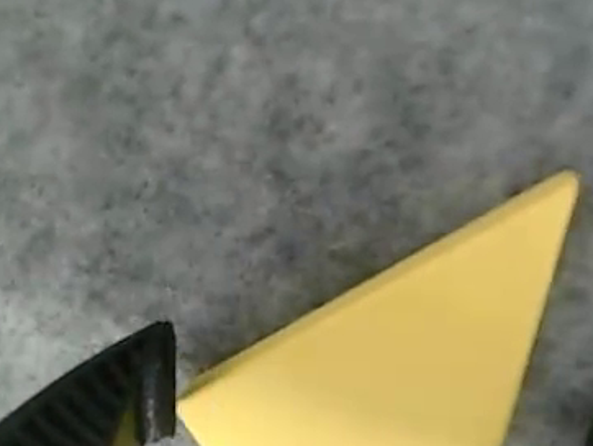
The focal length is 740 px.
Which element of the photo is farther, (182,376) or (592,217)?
(182,376)

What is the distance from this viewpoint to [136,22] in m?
0.109

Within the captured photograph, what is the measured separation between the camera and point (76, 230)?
0.124 m

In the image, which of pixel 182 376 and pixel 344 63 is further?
pixel 182 376

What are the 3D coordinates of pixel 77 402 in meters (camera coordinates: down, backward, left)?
(0.025, -0.100, 0.030)

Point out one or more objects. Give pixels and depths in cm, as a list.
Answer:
- yellow triangle [392, 428]: 12.2 cm

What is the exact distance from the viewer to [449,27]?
102mm

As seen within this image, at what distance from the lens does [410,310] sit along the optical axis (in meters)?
0.113

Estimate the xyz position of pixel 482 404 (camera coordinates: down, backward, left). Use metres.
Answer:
(0.027, -0.117, -0.028)

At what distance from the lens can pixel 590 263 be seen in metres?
0.110

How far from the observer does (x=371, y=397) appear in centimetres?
12.0

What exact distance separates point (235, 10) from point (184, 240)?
0.038 metres

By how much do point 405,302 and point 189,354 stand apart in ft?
0.132

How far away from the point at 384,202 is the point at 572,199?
0.082 ft

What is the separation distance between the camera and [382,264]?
0.116m

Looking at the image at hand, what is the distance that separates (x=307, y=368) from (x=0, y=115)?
0.065 m

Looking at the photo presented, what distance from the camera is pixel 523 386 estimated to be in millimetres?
119
